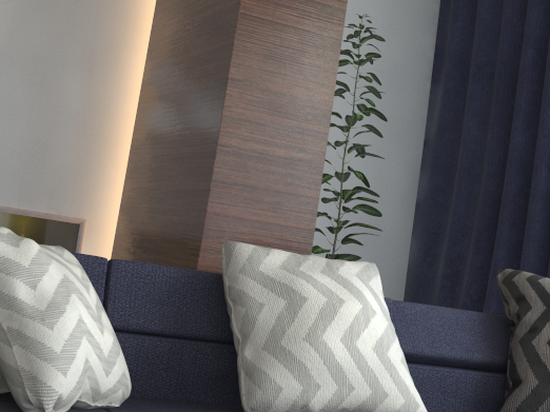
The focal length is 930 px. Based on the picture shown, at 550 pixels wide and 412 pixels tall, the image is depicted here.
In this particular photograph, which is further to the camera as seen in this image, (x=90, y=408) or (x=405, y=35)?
(x=405, y=35)

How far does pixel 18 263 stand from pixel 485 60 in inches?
133

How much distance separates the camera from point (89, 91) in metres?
4.36

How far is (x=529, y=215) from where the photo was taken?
4.19m

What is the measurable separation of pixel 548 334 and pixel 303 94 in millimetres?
1343

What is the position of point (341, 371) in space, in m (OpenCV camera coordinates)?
(0.15, 0.37, 2.18)

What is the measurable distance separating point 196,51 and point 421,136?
1745 mm

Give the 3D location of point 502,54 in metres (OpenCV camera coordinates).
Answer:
(1.11, -0.74, 4.54)

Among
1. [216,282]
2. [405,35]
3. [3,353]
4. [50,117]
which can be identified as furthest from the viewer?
[405,35]

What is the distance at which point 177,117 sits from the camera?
3822 millimetres

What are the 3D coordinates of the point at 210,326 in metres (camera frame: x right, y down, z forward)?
(-0.16, 0.29, 2.34)

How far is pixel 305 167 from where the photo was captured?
3563 mm

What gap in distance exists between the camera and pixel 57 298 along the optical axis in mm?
1861

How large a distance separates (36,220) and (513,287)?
91.0 inches

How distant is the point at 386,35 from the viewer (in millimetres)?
4951

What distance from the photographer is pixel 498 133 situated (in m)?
4.52

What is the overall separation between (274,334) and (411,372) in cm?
57

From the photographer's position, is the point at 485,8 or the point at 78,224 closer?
the point at 78,224

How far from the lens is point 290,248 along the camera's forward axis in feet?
11.6

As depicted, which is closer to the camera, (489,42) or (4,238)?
(4,238)

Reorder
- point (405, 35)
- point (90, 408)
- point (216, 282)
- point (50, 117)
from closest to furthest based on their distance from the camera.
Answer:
point (90, 408) → point (216, 282) → point (50, 117) → point (405, 35)

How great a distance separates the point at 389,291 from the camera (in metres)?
4.99

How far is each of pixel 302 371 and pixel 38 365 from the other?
63cm
